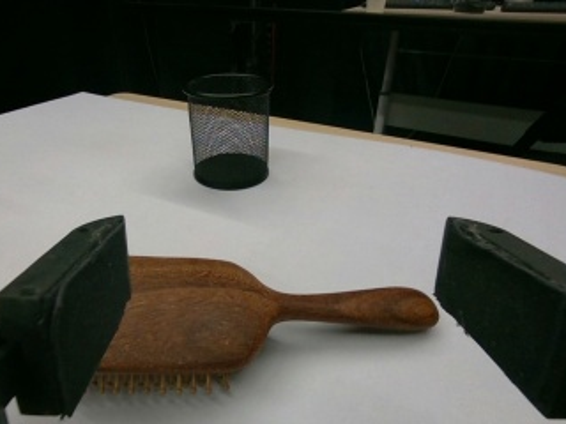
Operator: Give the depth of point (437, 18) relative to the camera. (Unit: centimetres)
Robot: Somewhere near 122.1 cm.
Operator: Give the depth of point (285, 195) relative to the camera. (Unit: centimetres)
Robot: Somewhere near 38.9 cm.
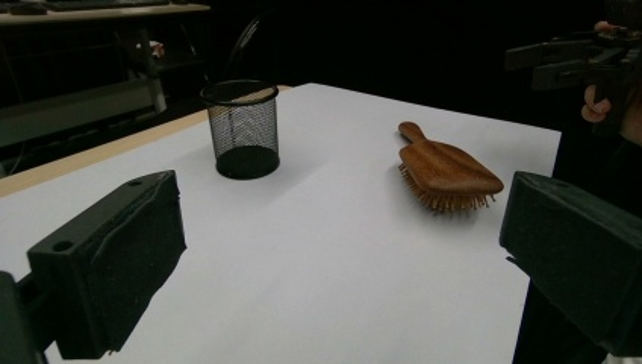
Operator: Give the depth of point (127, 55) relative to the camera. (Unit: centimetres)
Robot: Somewhere near 184.7 cm.
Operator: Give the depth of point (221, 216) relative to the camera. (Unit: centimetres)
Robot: Somewhere near 34.2 cm.
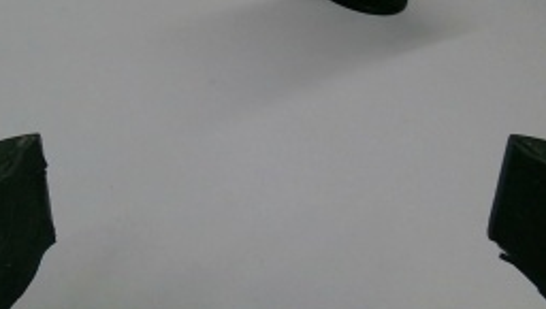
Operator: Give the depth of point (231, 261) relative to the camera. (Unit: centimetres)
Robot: Somewhere near 17.5 cm.
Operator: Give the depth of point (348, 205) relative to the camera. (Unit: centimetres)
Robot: Somewhere near 21.2 cm.
